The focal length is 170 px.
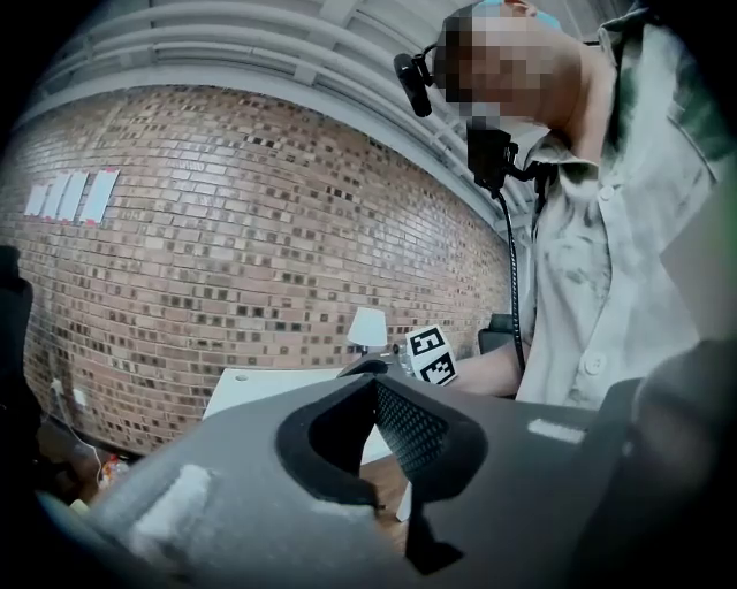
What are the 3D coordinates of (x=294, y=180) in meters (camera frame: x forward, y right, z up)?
(0.778, -0.395, 0.593)

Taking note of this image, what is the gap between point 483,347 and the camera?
1.324 meters

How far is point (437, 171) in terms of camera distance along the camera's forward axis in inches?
53.99

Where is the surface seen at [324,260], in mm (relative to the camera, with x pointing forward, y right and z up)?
(877, -235, 166)

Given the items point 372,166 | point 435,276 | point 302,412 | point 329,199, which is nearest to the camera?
point 302,412

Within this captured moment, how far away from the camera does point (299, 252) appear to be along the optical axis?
81.2cm

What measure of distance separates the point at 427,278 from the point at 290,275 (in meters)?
0.962

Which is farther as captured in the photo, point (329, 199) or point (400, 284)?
point (400, 284)

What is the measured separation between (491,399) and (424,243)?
1325mm

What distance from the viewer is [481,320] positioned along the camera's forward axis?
179.9 cm

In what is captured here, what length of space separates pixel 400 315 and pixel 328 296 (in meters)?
0.509

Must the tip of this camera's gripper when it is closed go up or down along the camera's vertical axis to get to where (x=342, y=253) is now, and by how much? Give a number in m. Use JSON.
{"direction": "up", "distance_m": 0.267}

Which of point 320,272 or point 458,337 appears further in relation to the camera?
point 458,337

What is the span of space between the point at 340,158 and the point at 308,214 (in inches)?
17.87

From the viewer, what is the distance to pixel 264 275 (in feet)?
2.392

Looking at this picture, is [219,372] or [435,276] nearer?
[219,372]

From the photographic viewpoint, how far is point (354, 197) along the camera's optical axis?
0.961 meters

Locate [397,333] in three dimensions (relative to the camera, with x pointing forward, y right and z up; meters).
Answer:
(1.139, 0.190, -0.273)

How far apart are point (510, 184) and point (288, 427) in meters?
2.281

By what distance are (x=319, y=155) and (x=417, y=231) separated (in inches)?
32.79

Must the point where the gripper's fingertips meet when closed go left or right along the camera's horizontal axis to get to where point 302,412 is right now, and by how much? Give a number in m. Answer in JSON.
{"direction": "left", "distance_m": 0.038}

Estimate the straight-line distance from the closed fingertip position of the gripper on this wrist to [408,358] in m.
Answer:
0.163

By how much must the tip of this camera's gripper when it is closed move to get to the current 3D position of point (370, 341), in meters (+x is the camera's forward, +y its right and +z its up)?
(0.715, -0.005, -0.183)

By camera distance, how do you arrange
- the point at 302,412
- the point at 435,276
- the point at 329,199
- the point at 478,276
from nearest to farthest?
the point at 302,412
the point at 329,199
the point at 435,276
the point at 478,276

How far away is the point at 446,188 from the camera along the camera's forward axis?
1.454 meters

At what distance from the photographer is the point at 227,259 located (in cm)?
64.1

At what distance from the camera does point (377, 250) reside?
1.047 m
